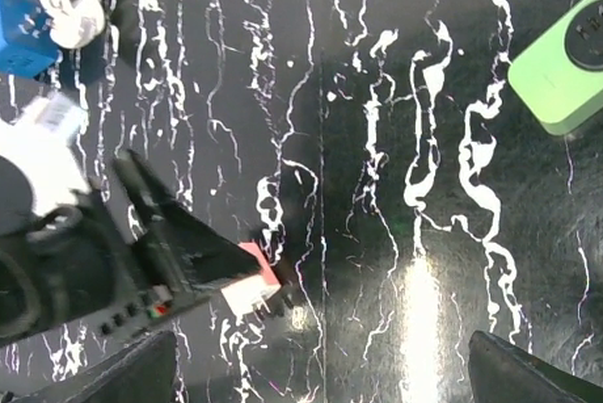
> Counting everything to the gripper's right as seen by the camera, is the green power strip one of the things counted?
Yes
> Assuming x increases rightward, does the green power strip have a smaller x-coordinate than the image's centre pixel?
No
